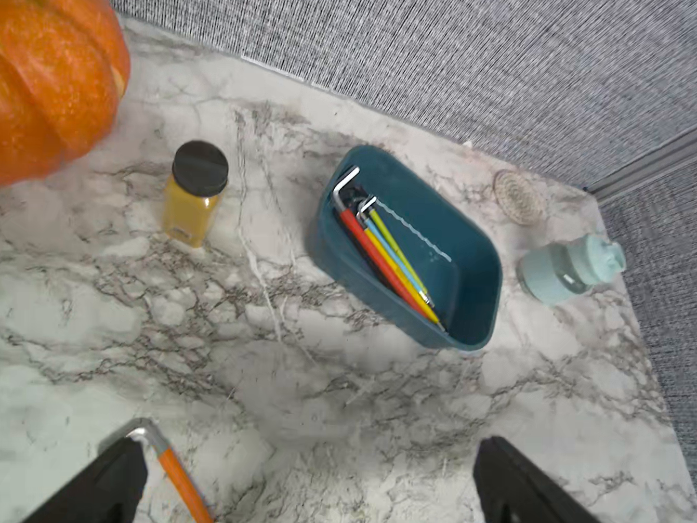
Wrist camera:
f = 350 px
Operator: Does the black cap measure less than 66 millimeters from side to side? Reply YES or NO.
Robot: YES
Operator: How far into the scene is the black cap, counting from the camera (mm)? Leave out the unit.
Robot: 273
